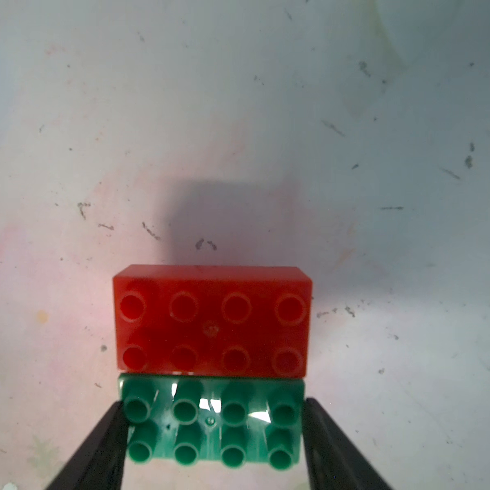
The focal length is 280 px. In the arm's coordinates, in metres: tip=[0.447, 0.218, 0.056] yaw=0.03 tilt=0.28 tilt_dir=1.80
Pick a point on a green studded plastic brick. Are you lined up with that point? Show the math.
Green studded plastic brick: at (210, 420)
Where the gripper would land: (209, 411)
Gap right in the image ~ 0.001 m
Gap up in the image ~ -0.001 m
Image right, in the arm's axes = (cos(yaw), sin(yaw)) = (cos(0.03), sin(0.03)) = (1.000, 0.030)
Image up, in the arm's axes = (-sin(yaw), cos(yaw)) = (-0.030, 1.000)
Move = gap right * image right + gap up * image up = 0.001 * (1.000, 0.030) + (-0.001) * (-0.030, 1.000) = (0.001, -0.001) m
New position = tip + move = (0.447, 0.218) + (0.001, -0.001) = (0.448, 0.217) m
Length of the move = sqrt(0.001**2 + (-0.001)**2) = 0.001 m
Lined up (within 0.02 m)? 0.001 < 0.02, so yes
